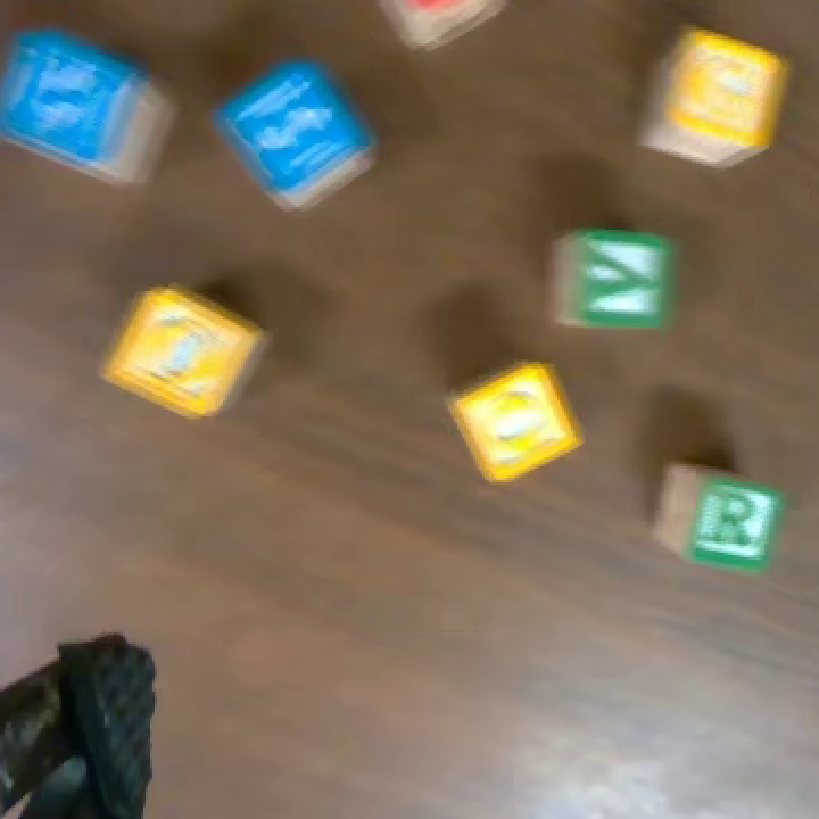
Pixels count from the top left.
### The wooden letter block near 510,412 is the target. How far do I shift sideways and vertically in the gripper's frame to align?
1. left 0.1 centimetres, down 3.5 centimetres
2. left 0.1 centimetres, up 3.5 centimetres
1

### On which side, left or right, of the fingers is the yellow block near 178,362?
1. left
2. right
1

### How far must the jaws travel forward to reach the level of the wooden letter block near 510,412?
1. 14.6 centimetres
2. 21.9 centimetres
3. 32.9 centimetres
1

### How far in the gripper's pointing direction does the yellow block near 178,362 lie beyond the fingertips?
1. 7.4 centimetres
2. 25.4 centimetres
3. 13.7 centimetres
3

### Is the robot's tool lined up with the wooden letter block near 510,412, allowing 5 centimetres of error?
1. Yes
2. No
1

